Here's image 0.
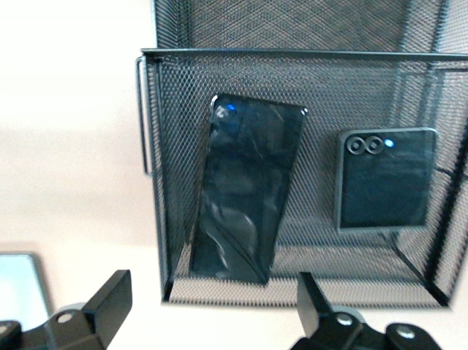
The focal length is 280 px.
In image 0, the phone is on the right.
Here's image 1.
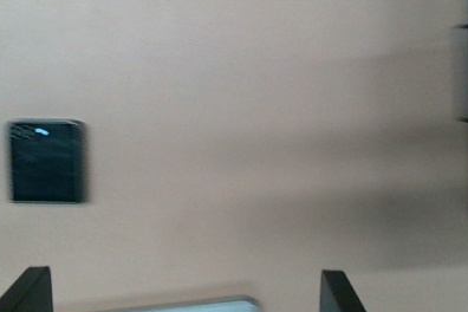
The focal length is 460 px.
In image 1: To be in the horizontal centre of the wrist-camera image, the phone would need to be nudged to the right.
